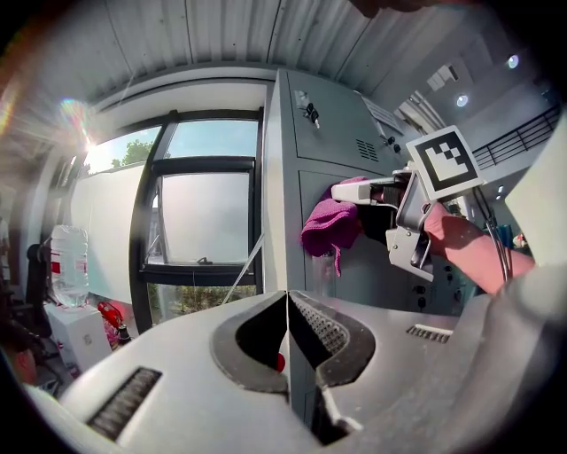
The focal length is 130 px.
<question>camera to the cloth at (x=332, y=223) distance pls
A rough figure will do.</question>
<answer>Depth: 7 inches.</answer>
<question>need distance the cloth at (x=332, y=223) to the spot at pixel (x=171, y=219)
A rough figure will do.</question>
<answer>Around 48 inches.</answer>
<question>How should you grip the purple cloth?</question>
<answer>Pinch a fold of the fabric.</answer>
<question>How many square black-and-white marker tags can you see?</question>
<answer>There is one black-and-white marker tag.</answer>
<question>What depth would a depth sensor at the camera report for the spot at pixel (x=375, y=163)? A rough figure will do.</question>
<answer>Around 12 inches.</answer>
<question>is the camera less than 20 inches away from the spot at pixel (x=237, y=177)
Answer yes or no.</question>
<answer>no</answer>
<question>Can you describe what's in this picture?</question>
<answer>Your gripper is in the foreground of a bright room with a window, a grey metal locker, a water bottle on the left, and another gripper holding a purple cloth near the locker.</answer>
